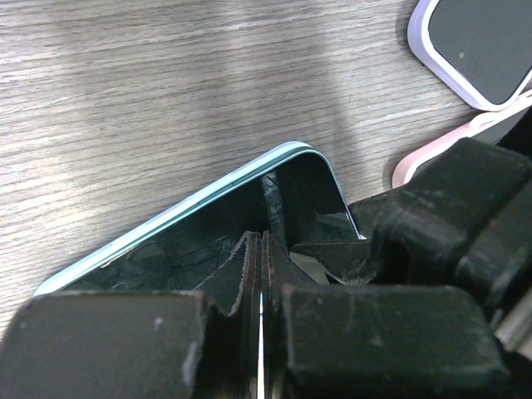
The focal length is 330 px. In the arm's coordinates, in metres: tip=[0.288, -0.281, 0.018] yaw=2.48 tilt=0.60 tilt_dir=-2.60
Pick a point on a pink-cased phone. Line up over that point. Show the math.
Pink-cased phone: at (405, 169)
Where the gripper would land: (253, 229)
Offset right in the picture ≈ 0.079 m
Offset up in the picture ≈ 0.027 m
Picture right, in the arm's axes = (cos(yaw), sin(yaw)) = (cos(2.48), sin(2.48)) = (-0.789, 0.614)
Picture up, in the arm's axes = (-sin(yaw), cos(yaw)) = (-0.614, -0.789)
Move = offset right × picture right + offset up × picture up = 0.079 × (-0.789, 0.614) + 0.027 × (-0.614, -0.789) = (-0.079, 0.027) m
Target = tip + move = (0.288, -0.281) + (-0.079, 0.027) = (0.209, -0.254) m
Distance to move = √((-0.079)² + 0.027²) = 0.083 m
Lined up already (within 0.02 m)? 0.083 ≥ 0.02, so no
